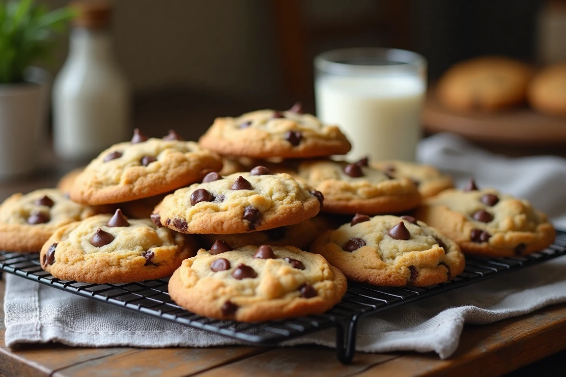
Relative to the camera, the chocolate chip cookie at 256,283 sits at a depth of 0.50 m.
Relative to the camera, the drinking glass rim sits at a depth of 0.74 m.
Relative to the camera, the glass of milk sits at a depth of 0.73 m.
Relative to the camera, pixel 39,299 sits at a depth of 0.56 m.
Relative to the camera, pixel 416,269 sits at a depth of 0.54 m.
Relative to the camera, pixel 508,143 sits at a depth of 0.83 m.
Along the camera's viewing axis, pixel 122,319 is 0.54 m out.
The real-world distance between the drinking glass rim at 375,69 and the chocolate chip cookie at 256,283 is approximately 0.28 m.
